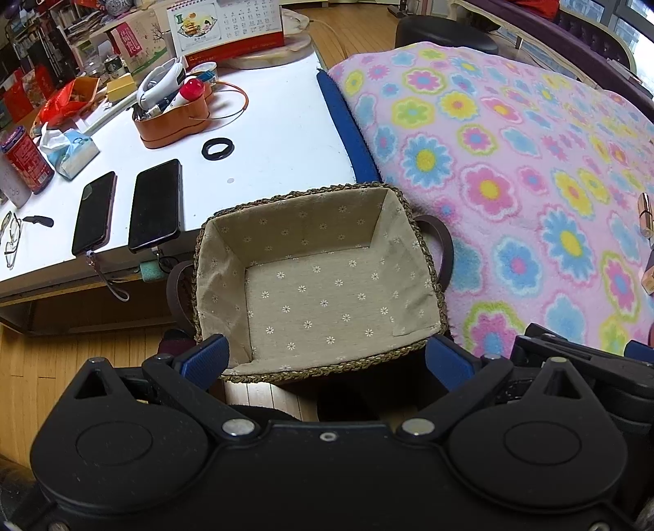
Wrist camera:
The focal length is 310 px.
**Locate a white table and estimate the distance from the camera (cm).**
(278,135), 44.6 cm

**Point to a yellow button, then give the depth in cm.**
not in this picture

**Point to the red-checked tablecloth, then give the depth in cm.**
not in this picture

